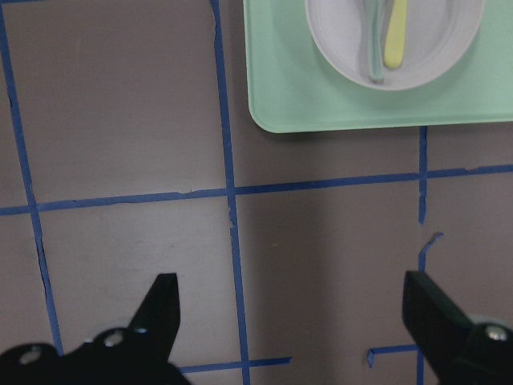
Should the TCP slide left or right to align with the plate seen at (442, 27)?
Right.
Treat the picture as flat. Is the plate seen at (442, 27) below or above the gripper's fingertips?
Above.
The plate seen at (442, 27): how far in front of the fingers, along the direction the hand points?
Approx. 320 millimetres.
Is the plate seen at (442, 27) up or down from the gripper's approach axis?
Up.
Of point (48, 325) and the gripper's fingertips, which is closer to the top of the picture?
The gripper's fingertips.
